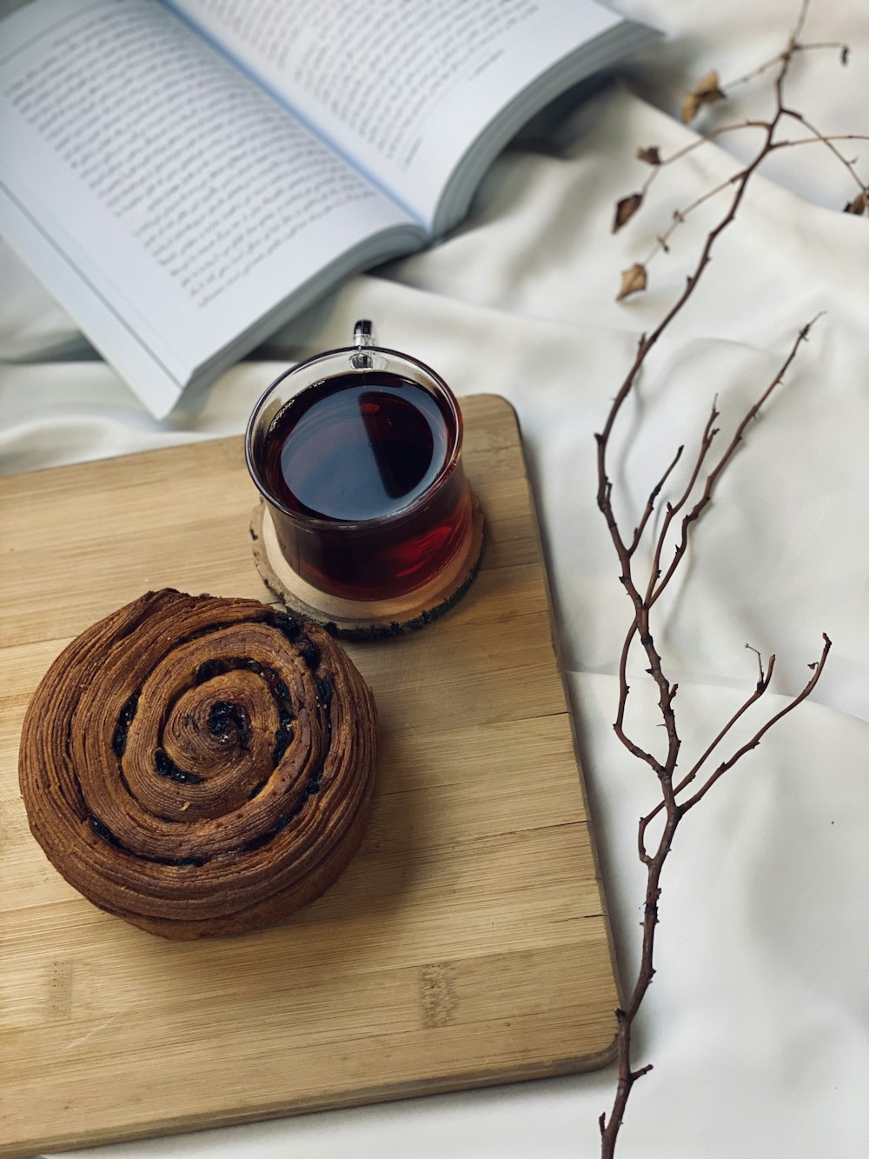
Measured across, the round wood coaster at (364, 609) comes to 7.6 cm.
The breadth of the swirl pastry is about 12.1 cm.
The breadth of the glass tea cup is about 7.5 cm.
